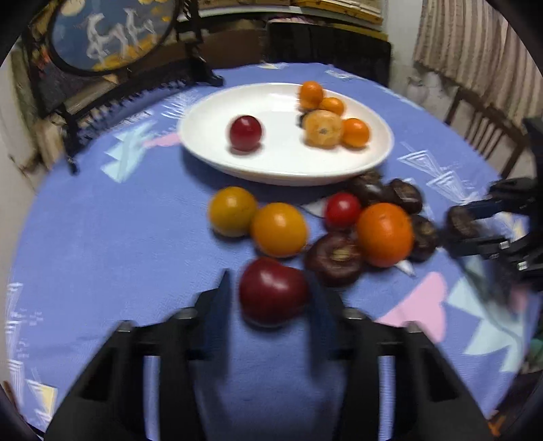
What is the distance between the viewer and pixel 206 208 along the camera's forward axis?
0.18 metres

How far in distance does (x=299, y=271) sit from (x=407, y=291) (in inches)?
3.54

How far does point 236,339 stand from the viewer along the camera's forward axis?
0.368 feet

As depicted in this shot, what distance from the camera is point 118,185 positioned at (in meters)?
0.20

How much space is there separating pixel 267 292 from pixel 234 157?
0.496ft

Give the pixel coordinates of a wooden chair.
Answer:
[482,119]

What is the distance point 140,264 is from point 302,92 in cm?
29.2

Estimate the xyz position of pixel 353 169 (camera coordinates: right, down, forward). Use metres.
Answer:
(0.067, -0.042, 0.152)

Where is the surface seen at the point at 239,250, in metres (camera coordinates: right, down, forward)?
(-0.022, 0.020, 0.151)

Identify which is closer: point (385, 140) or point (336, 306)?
point (336, 306)

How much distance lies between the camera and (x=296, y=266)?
0.14m

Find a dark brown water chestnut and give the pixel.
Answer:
[462, 221]

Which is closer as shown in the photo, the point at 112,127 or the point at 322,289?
the point at 322,289

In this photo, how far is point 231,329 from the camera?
116mm

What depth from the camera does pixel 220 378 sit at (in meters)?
0.10

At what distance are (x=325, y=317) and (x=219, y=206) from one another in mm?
97

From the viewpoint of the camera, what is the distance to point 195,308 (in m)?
0.08

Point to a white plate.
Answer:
(282, 171)

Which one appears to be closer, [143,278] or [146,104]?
[143,278]

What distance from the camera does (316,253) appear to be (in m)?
0.13

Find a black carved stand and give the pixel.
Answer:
(112, 37)

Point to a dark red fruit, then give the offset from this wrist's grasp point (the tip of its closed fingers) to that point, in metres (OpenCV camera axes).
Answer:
[272,292], offset (0.002, -0.001, -0.032)
